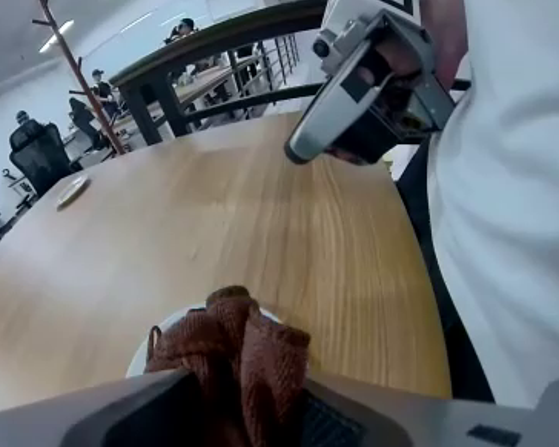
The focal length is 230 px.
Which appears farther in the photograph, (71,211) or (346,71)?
(71,211)

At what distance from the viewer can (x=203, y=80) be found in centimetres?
155.9

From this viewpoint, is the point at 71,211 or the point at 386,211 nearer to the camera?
the point at 386,211

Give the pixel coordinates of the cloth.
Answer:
(238, 397)

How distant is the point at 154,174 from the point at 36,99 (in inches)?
208.27

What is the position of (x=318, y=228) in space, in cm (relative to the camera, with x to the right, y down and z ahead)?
(4.2, 0.5, 25.1)

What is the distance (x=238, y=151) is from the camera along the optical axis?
0.460m

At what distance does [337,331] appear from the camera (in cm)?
16.3

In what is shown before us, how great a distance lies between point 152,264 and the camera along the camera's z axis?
25.6 centimetres

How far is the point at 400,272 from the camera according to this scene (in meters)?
0.191

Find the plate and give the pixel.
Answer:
[140, 363]

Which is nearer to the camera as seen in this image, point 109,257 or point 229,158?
point 109,257

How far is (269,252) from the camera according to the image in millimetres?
237

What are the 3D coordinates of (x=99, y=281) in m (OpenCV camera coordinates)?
(-0.244, 0.077, 0.249)

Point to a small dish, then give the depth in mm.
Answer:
[71, 186], 591 mm

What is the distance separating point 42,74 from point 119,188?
5559 millimetres

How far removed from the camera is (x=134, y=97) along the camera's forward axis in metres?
0.666

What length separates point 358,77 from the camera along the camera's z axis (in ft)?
0.493

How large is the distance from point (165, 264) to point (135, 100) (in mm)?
739

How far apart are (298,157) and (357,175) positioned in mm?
163
